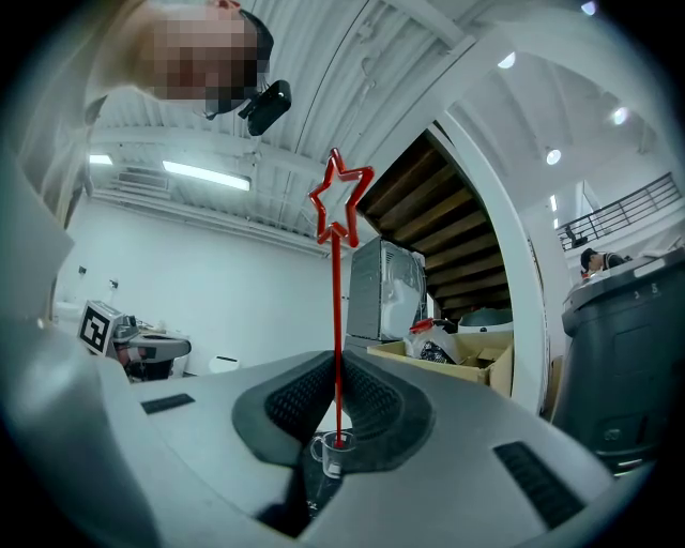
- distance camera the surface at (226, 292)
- about 2312 millimetres
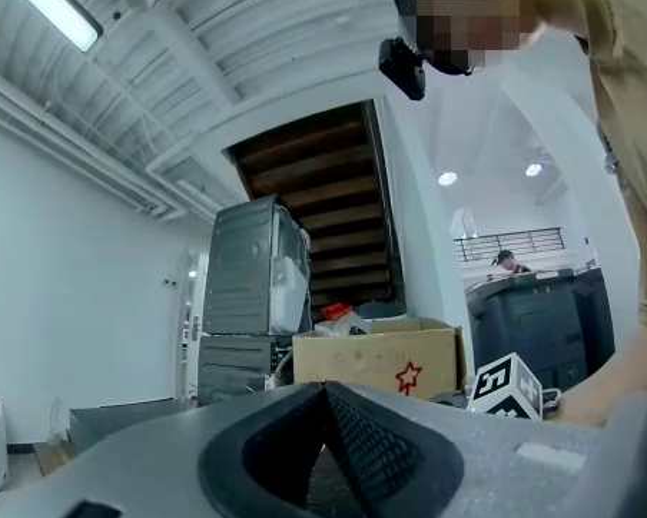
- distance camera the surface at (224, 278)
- about 1236 millimetres
